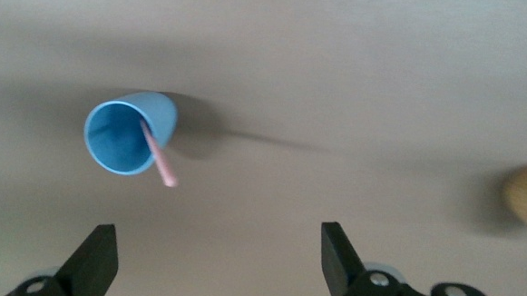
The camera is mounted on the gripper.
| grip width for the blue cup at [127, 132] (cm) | 10.6 |
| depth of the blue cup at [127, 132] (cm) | 43.4 |
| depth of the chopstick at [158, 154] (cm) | 34.0 |
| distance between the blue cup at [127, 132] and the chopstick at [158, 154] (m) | 0.113 |
